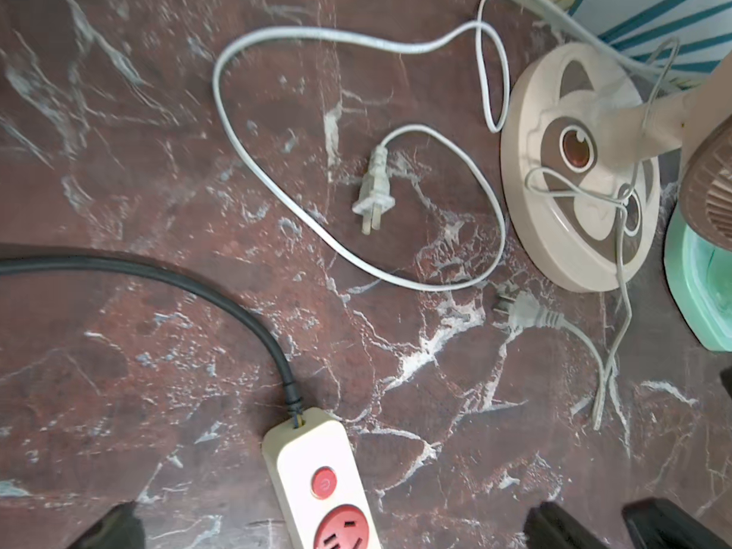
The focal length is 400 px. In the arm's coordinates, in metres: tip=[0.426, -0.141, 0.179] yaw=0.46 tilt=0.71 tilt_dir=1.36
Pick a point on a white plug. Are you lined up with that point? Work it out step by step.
White plug: pixel (376, 200)
Going straight down, the gripper lands at: (206, 403)
Offset right in the picture ≈ 0.099 m
Offset up in the picture ≈ 0.117 m
Picture right, in the arm's axes = (cos(yaw), sin(yaw)) = (cos(0.46), sin(0.46)) = (0.896, 0.444)
Picture up, in the arm's axes = (-sin(yaw), cos(yaw)) = (-0.444, 0.896)
Move = offset right × picture right + offset up × picture up = 0.099 × (0.896, 0.444) + 0.117 × (-0.444, 0.896) = (0.037, 0.149) m
Goal = tip + move = (0.426, -0.141) + (0.037, 0.149) = (0.463, 0.008) m
Length of the move = √(0.037² + 0.149²) = 0.154 m
Lined up (within 0.02 m)? 0.154 ≥ 0.02, so no
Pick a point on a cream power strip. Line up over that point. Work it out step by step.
Cream power strip: pixel (308, 454)
Going straight down, the gripper lands at: (206, 403)
Offset right in the picture ≈ 0.052 m
Offset up in the picture ≈ -0.027 m
Picture right, in the arm's axes = (cos(yaw), sin(yaw)) = (cos(0.46), sin(0.46)) = (0.896, 0.444)
Picture up, in the arm's axes = (-sin(yaw), cos(yaw)) = (-0.444, 0.896)
Move = offset right × picture right + offset up × picture up = 0.052 × (0.896, 0.444) + (-0.027) × (-0.444, 0.896) = (0.059, -0.001) m
Goal = tip + move = (0.426, -0.141) + (0.059, -0.001) = (0.485, -0.142) m
Length of the move = √(0.059² + (-0.001)²) = 0.059 m
Lined up before moving (within 0.02 m)? 0.059 ≥ 0.02, so no
